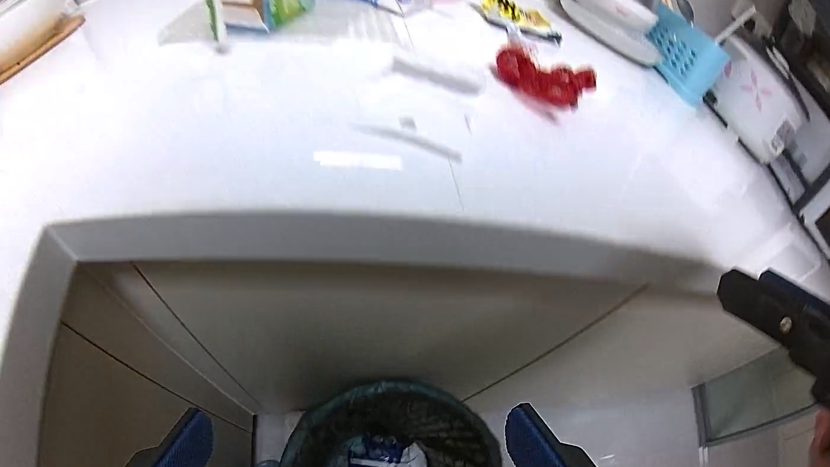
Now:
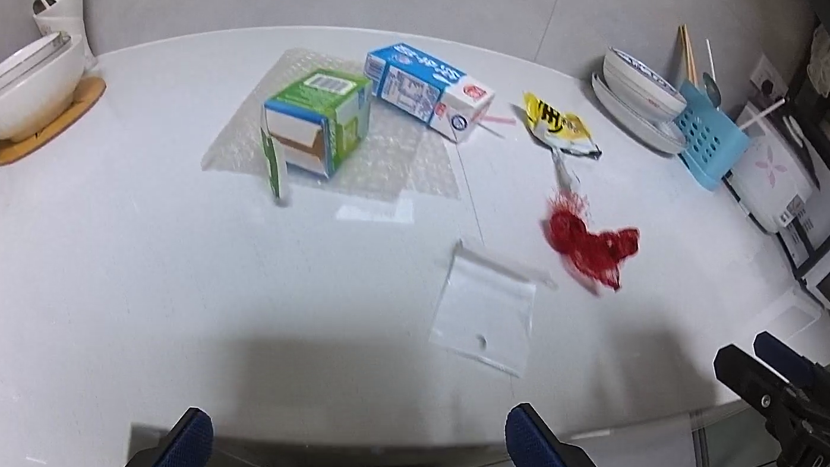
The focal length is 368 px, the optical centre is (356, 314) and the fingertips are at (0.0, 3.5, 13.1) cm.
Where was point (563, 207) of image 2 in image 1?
[510, 47]
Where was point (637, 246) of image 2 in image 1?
[595, 83]
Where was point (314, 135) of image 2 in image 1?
out of view
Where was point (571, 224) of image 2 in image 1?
[519, 61]
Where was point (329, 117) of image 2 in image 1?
out of view
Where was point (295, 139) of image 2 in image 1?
out of view
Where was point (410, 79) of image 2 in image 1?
out of view
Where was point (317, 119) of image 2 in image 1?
out of view
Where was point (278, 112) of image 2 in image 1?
out of view
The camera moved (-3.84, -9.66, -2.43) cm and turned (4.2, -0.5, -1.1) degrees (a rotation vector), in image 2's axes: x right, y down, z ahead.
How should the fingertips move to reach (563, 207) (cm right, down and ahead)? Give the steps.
In image 1: (510, 47)
Lens distortion: too large to triangulate
Depth ≈ 24.4 cm
Right of the camera ≈ 16.0 cm
Down from the camera ≈ -8.3 cm
From the fingertips = (right, down, depth) - fingertips = (16.0, -8.3, 24.4) - (0.0, 3.5, 13.1) = (16.0, -11.8, 11.3) cm
Is that point where the fingertips would close? no
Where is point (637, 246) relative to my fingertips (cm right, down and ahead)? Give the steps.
In image 1: (595, 83)
Lens distortion: too large to triangulate
Depth ≈ 21.7 cm
Right of the camera ≈ 21.4 cm
Down from the camera ≈ -5.2 cm
From the fingertips = (right, down, depth) - fingertips = (21.4, -5.2, 21.7) - (0.0, 3.5, 13.1) = (21.4, -8.7, 8.6) cm
Is that point where the fingertips would close? no
